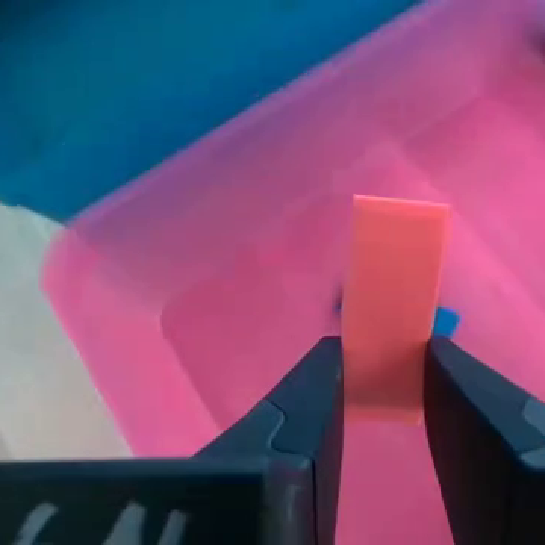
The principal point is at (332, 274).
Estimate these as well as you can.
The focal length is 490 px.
**Tell me the coordinates of the orange-red eraser in the camera's frame of reference, where the axes are x right, y down, z forward, in cm.**
(1.0, 0.4, 9.6)

